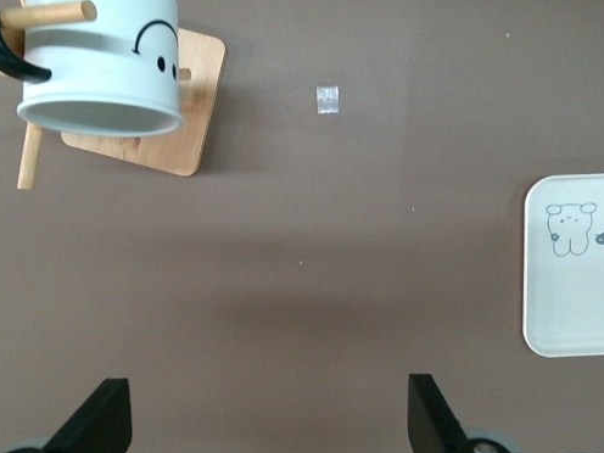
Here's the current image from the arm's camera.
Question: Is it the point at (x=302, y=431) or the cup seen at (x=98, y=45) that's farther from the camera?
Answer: The point at (x=302, y=431).

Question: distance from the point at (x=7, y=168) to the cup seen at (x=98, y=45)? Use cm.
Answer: 38.7 centimetres.

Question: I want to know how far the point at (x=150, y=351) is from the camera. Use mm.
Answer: 585 millimetres.

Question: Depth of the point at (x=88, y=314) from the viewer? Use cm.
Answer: 57.8 centimetres.

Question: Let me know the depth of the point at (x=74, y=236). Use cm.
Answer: 56.4 centimetres.

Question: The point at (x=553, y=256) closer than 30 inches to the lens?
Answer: Yes.

